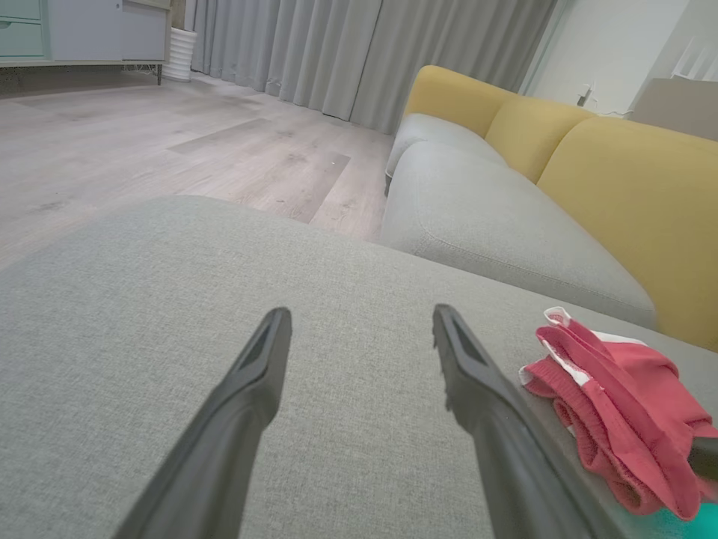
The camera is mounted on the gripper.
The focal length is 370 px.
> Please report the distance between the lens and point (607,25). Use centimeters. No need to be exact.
214 centimeters
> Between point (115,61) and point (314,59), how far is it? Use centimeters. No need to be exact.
188 centimeters
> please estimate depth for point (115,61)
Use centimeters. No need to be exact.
218 centimeters
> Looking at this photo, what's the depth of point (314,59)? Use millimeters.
3556 millimeters
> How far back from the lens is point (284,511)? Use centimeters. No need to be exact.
19 centimeters
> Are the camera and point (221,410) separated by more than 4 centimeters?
Yes
